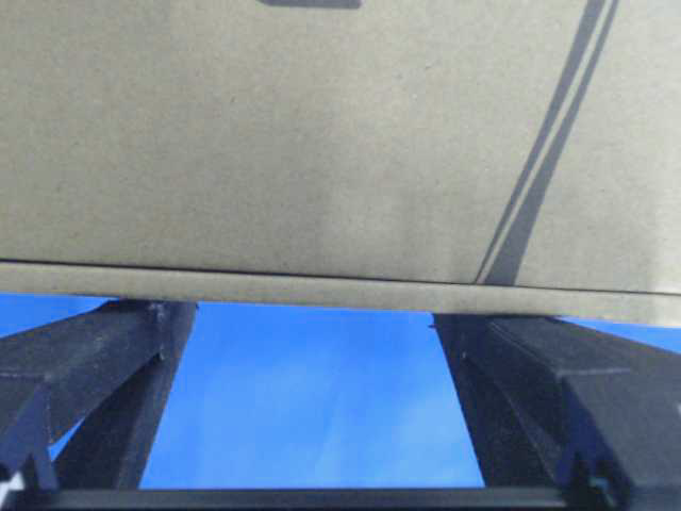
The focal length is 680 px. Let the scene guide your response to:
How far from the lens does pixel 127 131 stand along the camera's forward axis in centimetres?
10.7

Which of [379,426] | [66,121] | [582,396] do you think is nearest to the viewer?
[582,396]

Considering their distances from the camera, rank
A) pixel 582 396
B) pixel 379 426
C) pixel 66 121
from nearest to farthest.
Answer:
pixel 582 396 < pixel 66 121 < pixel 379 426

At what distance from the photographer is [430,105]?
10.7 centimetres

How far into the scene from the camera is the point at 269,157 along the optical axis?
10.9 cm

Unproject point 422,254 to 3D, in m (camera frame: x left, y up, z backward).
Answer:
(-0.016, -0.001, -0.115)

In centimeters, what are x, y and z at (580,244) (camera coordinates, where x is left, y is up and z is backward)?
(-4.3, 0.1, -11.5)

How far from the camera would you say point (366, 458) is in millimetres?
375

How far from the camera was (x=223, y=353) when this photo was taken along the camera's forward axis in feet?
1.248

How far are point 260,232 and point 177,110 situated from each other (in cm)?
2.4

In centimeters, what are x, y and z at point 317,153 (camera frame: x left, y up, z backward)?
(0.2, 1.6, -10.9)

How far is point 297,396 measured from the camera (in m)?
0.375

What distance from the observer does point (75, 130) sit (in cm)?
10.7

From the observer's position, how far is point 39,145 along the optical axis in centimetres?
10.8

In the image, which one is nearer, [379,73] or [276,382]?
[379,73]

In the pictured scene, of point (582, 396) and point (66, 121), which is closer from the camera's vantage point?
point (582, 396)

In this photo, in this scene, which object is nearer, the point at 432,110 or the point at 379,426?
the point at 432,110

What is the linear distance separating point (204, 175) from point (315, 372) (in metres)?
0.278

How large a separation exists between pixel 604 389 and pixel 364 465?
0.307 metres

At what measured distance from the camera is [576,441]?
0.085 metres

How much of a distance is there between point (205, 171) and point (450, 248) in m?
0.043

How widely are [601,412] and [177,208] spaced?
0.070 m
